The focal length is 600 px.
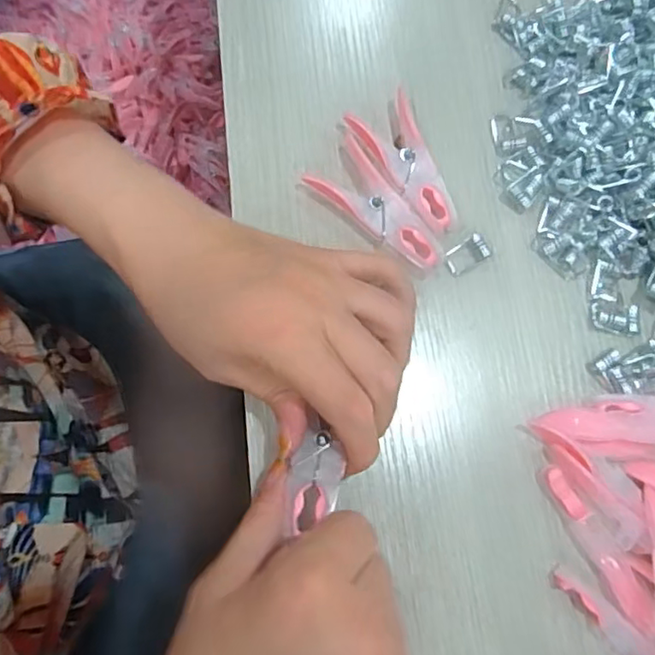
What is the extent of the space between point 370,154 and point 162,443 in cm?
30.9

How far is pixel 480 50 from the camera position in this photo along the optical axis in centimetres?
33.8

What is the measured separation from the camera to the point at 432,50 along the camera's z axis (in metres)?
0.341

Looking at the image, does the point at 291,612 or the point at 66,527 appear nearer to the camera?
the point at 291,612

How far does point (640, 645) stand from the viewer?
0.863ft

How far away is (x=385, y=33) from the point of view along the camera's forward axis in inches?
13.47

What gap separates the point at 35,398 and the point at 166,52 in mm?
618

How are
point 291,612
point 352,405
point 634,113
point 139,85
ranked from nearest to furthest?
point 291,612
point 352,405
point 634,113
point 139,85

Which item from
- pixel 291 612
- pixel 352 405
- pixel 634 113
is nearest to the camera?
pixel 291 612

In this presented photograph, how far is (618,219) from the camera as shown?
0.306m

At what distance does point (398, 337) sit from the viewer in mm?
256

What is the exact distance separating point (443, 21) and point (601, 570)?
29.7 cm

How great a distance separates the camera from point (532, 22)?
0.337 meters

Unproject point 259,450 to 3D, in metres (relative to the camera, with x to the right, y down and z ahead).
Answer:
(-0.032, 0.055, 0.276)

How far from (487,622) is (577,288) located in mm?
162

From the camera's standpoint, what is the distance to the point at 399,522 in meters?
0.279

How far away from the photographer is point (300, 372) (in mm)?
236

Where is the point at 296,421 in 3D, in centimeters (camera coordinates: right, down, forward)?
(-1.3, 3.8, 24.9)

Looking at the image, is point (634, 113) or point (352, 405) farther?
point (634, 113)

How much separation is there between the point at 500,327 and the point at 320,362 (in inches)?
4.42

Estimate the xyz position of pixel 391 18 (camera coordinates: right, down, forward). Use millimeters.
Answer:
(37, -183, 344)

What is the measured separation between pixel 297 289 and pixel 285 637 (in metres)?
0.124
